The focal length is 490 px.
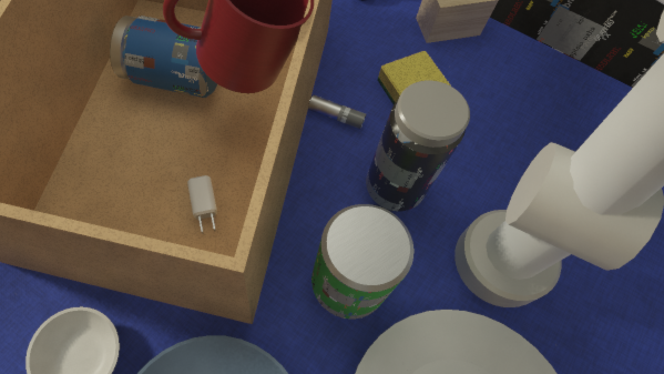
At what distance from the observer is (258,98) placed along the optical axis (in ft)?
1.879

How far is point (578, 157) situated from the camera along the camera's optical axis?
1.175 ft

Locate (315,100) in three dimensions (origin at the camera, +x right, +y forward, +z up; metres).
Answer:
(-0.020, 0.561, 0.098)

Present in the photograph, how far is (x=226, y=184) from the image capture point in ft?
1.698

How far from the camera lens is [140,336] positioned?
44.0 centimetres

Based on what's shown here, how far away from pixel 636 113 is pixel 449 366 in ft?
0.870

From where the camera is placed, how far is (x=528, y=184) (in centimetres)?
39.6

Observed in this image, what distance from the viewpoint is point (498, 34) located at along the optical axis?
660 millimetres

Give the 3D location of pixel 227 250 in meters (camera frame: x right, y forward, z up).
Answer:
(-0.106, 0.485, -0.064)

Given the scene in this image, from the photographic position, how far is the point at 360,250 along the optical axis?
0.388 m

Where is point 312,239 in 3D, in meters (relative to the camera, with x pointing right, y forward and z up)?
(-0.022, 0.504, -0.054)

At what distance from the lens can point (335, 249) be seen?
38.6 cm

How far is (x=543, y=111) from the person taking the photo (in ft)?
2.004
